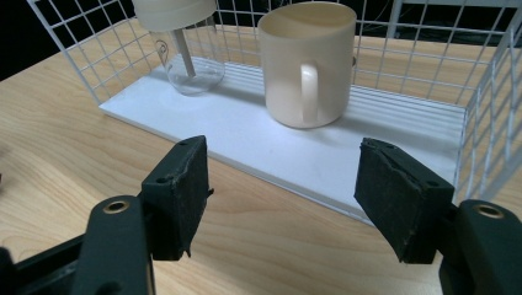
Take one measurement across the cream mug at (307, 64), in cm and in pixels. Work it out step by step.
Physical span ≈ 7.6 cm
Edge pixels: (262, 64), (351, 64)
Apparent span = 351 − 262 = 89 px
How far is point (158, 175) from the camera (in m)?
0.075
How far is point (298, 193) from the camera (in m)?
0.225
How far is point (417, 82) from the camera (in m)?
0.315
